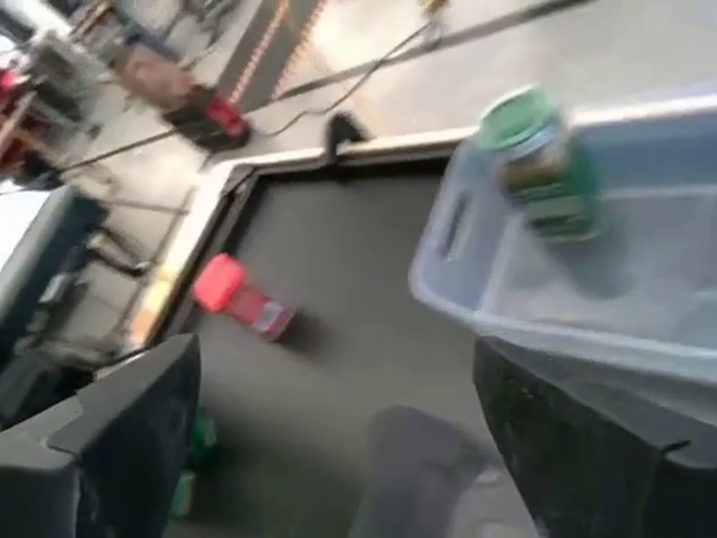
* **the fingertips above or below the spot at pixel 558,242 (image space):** Below.
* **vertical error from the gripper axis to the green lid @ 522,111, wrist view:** 5 cm up.
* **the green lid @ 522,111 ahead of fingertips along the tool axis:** 21 cm.
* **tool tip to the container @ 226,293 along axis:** 34 cm.
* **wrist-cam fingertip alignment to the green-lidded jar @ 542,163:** 14 cm right, 2 cm up.
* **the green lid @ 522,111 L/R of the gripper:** Right.
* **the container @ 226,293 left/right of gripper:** Left.
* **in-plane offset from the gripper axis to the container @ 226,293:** 8 cm left, 13 cm down.
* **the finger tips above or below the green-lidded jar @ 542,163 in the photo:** Below.
